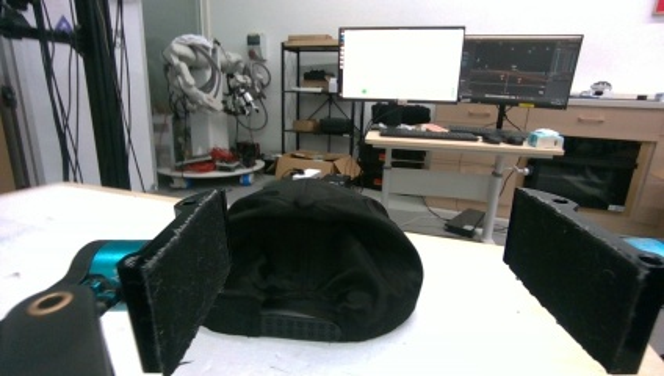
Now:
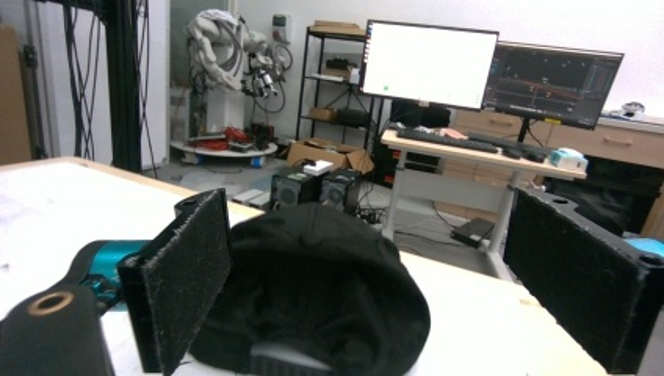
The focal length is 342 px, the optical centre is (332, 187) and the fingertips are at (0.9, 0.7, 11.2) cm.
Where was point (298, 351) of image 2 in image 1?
[304, 313]
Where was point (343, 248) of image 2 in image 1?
[334, 206]
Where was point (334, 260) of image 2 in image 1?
[328, 220]
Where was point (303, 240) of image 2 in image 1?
[297, 203]
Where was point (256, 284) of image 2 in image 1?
[258, 254]
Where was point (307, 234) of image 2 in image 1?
[301, 198]
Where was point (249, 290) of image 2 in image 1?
[253, 260]
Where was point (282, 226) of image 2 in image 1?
[277, 196]
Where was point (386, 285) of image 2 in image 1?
[378, 240]
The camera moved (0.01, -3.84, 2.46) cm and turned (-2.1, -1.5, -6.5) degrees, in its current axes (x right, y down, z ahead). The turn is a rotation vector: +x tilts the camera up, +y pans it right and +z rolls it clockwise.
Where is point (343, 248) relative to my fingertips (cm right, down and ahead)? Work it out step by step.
In image 1: (334, 206)
Lens distortion: small
With the camera's turn undone = (334, 206) rotated by (2.1, 1.5, 6.5) degrees = (341, 194)
Disparity in y = 194 − 248 = -54 px
Pixels from centre = 194 − 187 = 7 px
Depth = (focal length × move down − pixels from centre × move ahead) / disparity = (342 × (-3.84) − 7 × 2.46) / (-54) = (-1313.28 − 17.22) / (-54) = -1330.5 / (-54) = 24.6 cm
Right of the camera = (x − centre x) × depth / focal length = (343 − 332) × 24.6 / 342 = 0.8 cm
Down from the camera = (y − centre y) × depth / focal length = (248 − 187) × 24.6 / 342 = 4.4 cm
From the fingertips = (right, down, depth) − fingertips = (0.8, 4.4, 24.6) − (0.9, 0.7, 11.2) = (-0.1, 3.7, 13.4) cm
Between the fingers? no
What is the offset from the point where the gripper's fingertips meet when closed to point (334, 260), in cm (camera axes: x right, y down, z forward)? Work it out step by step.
In image 1: (328, 220)
Lens distortion: small
With the camera's turn undone = (328, 220) rotated by (2.1, 1.5, 6.5) degrees = (334, 207)
Disparity in y = 207 − 260 = -53 px
Pixels from centre = 207 − 187 = 20 px
Depth = (focal length × move down − pixels from centre × move ahead) / disparity = (342 × (-3.84) − 20 × 2.46) / (-53) = (-1313.28 − 49.2) / (-53) = -1362.48 / (-53) = 25.7 cm
Right of the camera = (x − centre x) × depth / focal length = (334 − 332) × 25.7 / 342 = 0.2 cm
Down from the camera = (y − centre y) × depth / focal length = (260 − 187) × 25.7 / 342 = 5.5 cm
From the fingertips = (right, down, depth) − fingertips = (0.2, 5.5, 25.7) − (0.9, 0.7, 11.2) = (-0.7, 4.8, 14.5) cm
Between the fingers? no
